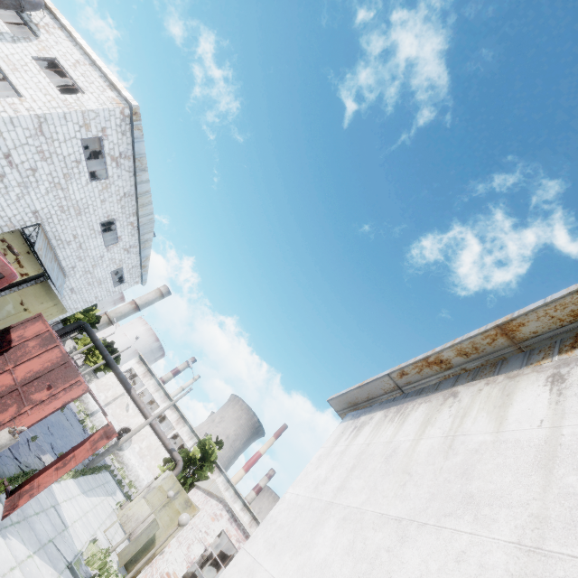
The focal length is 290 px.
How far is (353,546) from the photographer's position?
3889 mm

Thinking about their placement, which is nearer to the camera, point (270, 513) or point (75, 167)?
point (270, 513)

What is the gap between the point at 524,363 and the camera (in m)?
4.58

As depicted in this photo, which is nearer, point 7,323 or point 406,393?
point 406,393

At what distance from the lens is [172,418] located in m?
44.3

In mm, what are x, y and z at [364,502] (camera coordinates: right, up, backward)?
(1177, -3334, -4512)

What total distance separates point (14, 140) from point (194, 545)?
1990 cm

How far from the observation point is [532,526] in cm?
257

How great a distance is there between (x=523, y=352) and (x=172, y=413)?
48.9 metres

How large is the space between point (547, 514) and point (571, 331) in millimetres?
2956

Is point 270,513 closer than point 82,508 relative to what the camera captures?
Yes

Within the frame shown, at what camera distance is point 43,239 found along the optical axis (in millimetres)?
17266

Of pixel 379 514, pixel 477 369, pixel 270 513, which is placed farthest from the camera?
pixel 270 513

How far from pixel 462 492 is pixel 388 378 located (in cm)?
362

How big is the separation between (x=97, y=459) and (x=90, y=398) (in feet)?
81.1

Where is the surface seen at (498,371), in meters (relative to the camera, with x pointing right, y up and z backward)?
(3.55, -1.40, -4.89)

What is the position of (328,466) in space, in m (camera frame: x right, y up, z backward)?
(0.88, -3.98, -6.49)

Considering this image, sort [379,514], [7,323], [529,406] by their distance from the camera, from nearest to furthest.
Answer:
1. [529,406]
2. [379,514]
3. [7,323]

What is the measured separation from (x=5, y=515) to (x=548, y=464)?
12.1m

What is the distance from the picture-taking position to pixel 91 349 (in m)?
60.1

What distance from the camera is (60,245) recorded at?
19078 mm

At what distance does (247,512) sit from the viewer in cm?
4219

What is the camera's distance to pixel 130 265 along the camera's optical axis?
2608cm
